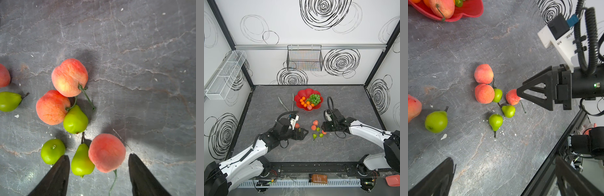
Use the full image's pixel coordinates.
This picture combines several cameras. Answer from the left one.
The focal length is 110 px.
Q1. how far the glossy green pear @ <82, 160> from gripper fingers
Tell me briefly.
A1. Close to 4.9 cm.

